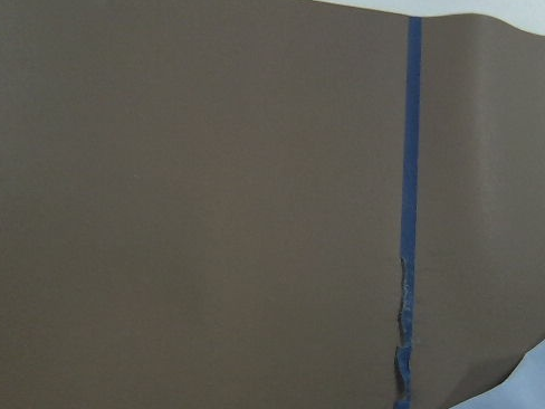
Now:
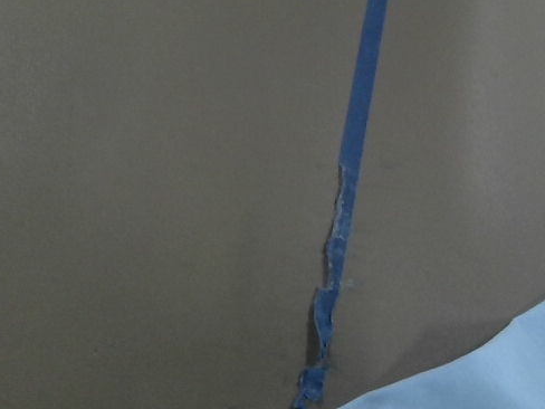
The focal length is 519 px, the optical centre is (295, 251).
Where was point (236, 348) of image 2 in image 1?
[351, 392]
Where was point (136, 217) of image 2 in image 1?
[273, 309]
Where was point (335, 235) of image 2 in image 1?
[405, 308]
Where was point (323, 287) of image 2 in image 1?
[401, 346]
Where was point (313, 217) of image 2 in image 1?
[388, 297]
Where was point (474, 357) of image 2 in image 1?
[503, 383]
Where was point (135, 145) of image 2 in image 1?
[263, 258]
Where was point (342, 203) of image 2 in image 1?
[406, 285]
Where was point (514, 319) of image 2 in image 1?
[525, 354]
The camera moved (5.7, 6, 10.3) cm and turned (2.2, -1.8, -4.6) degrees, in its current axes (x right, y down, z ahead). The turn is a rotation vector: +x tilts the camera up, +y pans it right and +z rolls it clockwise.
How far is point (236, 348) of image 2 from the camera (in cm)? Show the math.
In image 1: (351, 392)
Lens distortion: small
Without the rotation = (351, 392) rotated by (-2.2, 1.8, 4.6) degrees = (356, 419)
Shift in x = 356 - 236 = 120 px
Pixels from centre = 356 - 295 = 61 px
Depth = (focal length * move right - pixels from centre * move ahead) / shift = (519 * 5.7 - 61 * 10.3) / 120 = (2958.3 - 628.3) / 120 = 2330 / 120 = 19.4 cm
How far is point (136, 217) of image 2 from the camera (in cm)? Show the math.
In image 1: (273, 309)
Lens distortion: small
Without the rotation = (273, 309) rotated by (-2.2, 1.8, 4.6) degrees = (284, 328)
Shift in x = 284 - 136 = 148 px
Pixels from centre = 284 - 295 = -11 px
Depth = (focal length * move right - pixels from centre * move ahead) / shift = (519 * 5.7 - (-11) * 10.3) / 148 = (2958.3 - (-113.3)) / 148 = 3071.6 / 148 = 20.8 cm
